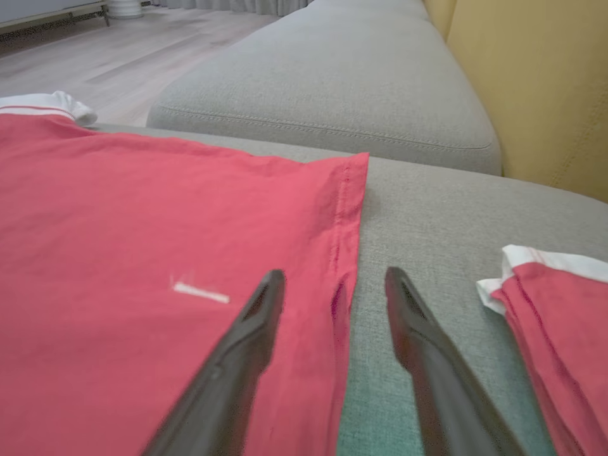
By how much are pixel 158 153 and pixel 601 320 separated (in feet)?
0.976

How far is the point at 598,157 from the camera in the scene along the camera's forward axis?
0.333 metres

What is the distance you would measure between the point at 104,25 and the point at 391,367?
3.300 metres

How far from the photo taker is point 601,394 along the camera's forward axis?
0.089 m

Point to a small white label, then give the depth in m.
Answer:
(200, 292), 0.154 m

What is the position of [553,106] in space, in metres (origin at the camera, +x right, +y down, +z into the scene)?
(0.315, -0.155, 0.373)

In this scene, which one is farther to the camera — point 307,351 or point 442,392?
point 307,351

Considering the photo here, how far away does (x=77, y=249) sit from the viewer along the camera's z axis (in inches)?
6.85

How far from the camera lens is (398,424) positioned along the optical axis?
113mm

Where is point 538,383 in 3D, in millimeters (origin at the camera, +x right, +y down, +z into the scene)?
(90, 60, 107)

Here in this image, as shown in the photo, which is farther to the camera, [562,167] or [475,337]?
[562,167]

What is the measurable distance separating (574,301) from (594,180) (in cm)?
33.6

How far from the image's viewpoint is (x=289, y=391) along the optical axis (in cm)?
11.5

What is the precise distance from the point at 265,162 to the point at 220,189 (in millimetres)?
47

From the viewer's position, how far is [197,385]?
2.60 inches

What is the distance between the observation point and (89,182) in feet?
0.744

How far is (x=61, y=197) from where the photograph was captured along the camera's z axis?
21.1cm
